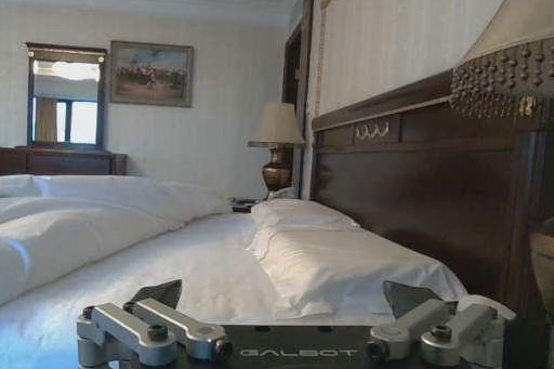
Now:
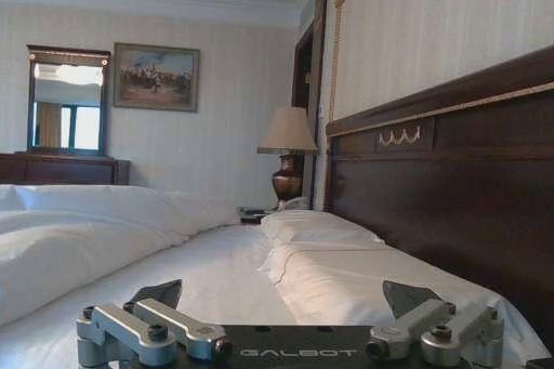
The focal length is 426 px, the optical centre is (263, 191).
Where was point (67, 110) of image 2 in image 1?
[63, 105]
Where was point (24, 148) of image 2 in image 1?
[24, 143]
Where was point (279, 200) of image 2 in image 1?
[269, 191]
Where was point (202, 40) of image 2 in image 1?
[196, 38]
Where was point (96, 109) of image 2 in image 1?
[94, 104]
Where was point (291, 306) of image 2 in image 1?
[272, 276]
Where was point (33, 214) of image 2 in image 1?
[49, 200]
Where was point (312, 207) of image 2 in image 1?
[299, 196]
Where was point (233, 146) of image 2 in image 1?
[226, 140]
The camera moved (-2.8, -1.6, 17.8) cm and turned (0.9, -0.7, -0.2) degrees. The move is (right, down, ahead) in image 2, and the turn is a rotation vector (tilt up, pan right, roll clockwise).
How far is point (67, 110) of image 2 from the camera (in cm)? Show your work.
Same point in image 1: (63, 105)
Lens distortion: small
Corrected for the turn = (63, 105) rotated by (-0.9, 0.7, 0.2) degrees = (70, 112)
Shift in x = 70 − 67 = 3 px, too small to triangulate
Depth by eye ≈ 398.1 cm
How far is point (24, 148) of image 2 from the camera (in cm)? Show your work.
Same point in image 1: (24, 143)
Lens distortion: small
Corrected for the turn = (24, 143) rotated by (-0.9, 0.7, 0.2) degrees = (31, 149)
Shift in x = 31 − 24 = 7 px, too small to triangulate
Depth by eye ≈ 397.9 cm
